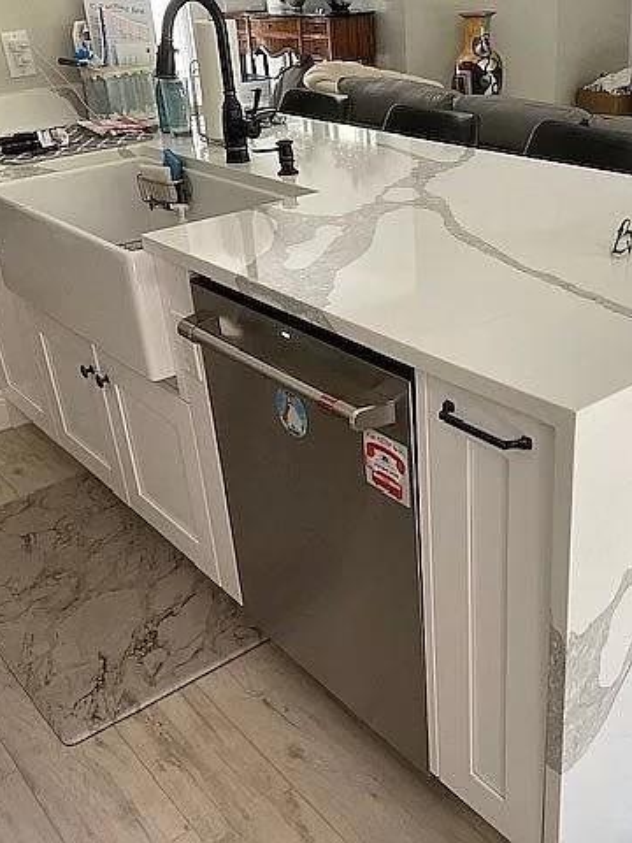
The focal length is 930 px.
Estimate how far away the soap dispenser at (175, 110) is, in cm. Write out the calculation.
Opposite edges: (170, 77), (176, 136)
Real span ≈ 15.9 cm
Span in the image = sqrt((176 - 170)^2 + (136 - 77)^2) = 59 px
Distance = focal length * real span / span in the image = 930 * 15.9 / 59 = 250.6 cm
